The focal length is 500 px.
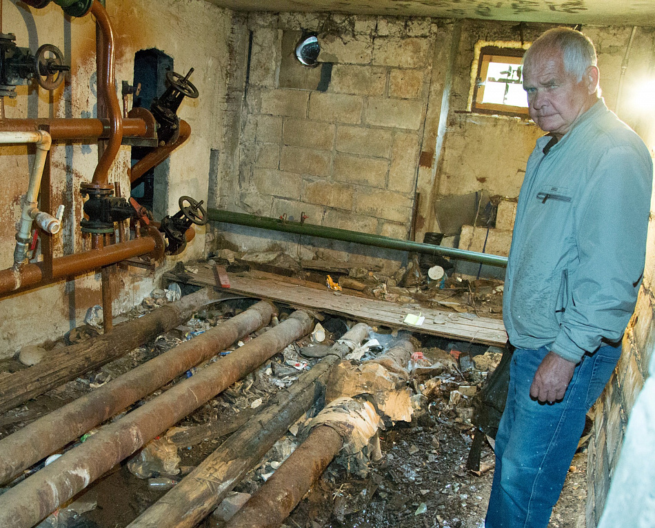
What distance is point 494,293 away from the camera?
5375mm

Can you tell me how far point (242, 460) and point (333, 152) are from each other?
12.8ft

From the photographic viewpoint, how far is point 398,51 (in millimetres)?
5281

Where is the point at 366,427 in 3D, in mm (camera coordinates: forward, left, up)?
(3059, -239, -1002)

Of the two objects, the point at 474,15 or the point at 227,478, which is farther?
the point at 474,15

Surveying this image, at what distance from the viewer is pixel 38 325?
3900 mm

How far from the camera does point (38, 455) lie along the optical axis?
241 cm

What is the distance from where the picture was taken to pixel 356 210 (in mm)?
5777

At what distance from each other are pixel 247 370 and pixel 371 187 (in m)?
2.84

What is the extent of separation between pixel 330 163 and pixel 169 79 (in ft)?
7.75

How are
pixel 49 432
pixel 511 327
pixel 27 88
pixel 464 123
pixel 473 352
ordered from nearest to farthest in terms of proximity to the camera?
pixel 511 327, pixel 49 432, pixel 27 88, pixel 473 352, pixel 464 123

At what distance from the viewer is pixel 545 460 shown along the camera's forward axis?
1.92 m

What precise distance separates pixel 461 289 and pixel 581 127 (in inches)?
148

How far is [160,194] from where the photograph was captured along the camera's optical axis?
5.21 metres

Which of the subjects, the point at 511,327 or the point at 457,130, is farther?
the point at 457,130

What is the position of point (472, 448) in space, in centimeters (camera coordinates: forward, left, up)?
(302, -88, -112)

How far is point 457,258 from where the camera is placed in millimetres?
5262

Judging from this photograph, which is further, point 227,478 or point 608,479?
point 227,478

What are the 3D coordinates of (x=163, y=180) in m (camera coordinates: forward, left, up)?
(5.18, 1.71, 0.86)

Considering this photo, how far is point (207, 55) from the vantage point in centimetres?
537

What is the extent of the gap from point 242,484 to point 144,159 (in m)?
2.72

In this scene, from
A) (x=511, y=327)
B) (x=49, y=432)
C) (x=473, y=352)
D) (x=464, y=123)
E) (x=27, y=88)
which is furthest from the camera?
(x=464, y=123)

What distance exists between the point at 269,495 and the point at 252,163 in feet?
14.8
